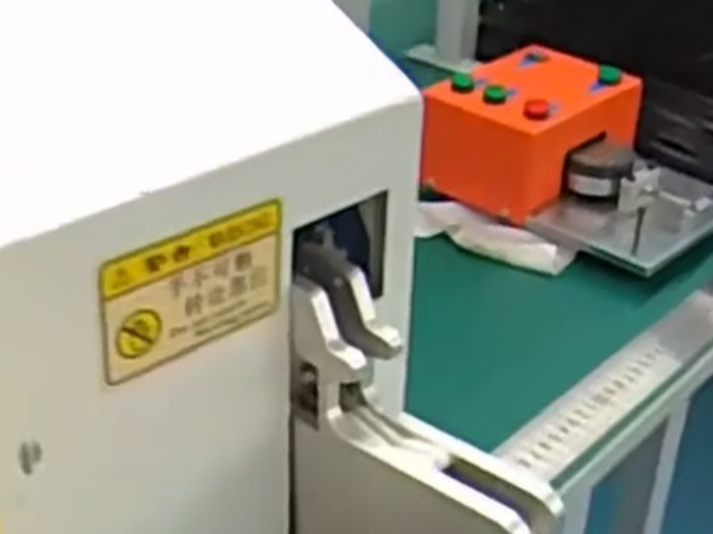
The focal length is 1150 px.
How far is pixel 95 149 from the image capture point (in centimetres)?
39.1

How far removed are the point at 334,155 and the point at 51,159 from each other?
110mm

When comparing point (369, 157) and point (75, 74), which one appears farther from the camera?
point (369, 157)

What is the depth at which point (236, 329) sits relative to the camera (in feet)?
1.450

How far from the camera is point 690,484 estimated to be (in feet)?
6.897

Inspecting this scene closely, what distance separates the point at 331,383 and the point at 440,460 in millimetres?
54

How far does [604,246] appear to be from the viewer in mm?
833

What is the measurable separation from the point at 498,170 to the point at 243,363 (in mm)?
438

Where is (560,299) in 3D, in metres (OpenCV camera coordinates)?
(0.153, 0.024, 0.860)

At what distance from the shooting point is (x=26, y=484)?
394 millimetres

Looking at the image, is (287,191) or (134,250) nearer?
(134,250)

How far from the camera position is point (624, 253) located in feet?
2.701

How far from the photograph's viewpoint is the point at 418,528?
0.456 meters

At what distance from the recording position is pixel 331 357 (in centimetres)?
45.9

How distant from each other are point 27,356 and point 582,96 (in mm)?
614

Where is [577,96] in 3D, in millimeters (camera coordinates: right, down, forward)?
(174, -134, 901)

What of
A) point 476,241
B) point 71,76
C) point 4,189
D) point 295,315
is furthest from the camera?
point 476,241

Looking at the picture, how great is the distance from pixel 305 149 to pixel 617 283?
458 millimetres

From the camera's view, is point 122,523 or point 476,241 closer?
point 122,523

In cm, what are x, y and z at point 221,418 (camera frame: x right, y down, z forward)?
(-5.3, 6.0, 46.4)

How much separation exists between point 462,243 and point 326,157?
42.7 centimetres

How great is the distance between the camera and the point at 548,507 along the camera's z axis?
43.0cm

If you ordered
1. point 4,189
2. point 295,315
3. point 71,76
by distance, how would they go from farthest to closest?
point 295,315 → point 71,76 → point 4,189
